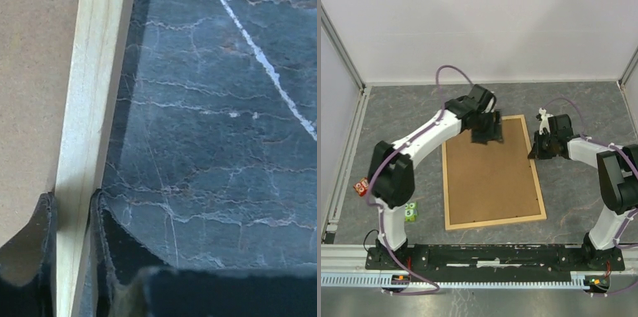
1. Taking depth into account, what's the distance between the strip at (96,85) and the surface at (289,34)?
I get 65 mm.
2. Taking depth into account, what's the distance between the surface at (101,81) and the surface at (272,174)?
I get 70 mm.
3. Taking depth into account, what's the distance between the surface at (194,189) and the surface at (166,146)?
I get 20 mm.
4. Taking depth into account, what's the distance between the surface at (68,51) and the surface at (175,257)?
I get 94 mm.
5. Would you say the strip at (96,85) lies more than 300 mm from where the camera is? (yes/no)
no
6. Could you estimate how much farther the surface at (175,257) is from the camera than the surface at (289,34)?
Close to 28 mm.
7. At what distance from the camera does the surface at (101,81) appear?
It's roughly 130 mm from the lens.
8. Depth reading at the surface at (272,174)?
141 mm or so.
